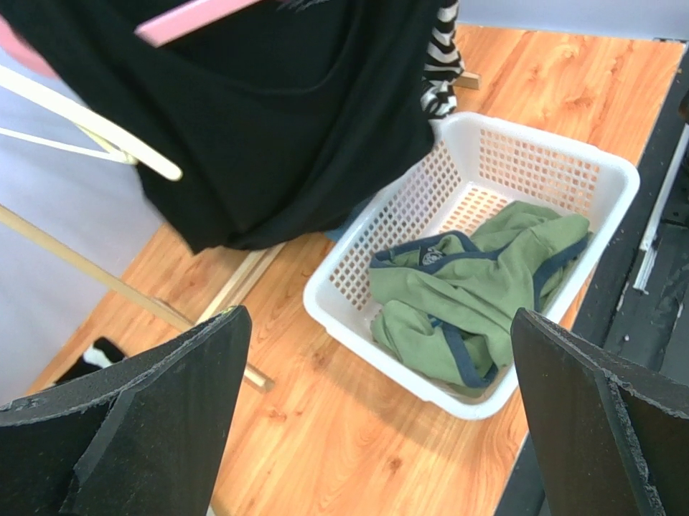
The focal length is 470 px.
required lateral move for the black cloth at (333,58) - Left
forward distance from the fingertips along the approach axis to the black cloth at (333,58) - 33.7 cm
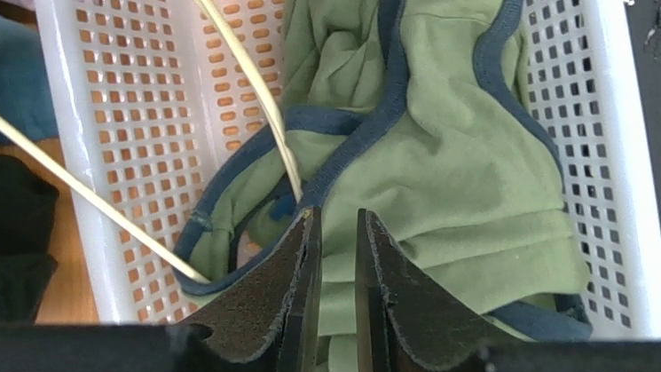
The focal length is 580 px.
required lateral move for the perforated white plastic basket at (154,97) - Left
forward distance from the fingertips along the approach axis to the perforated white plastic basket at (154,97) - 17.1 cm
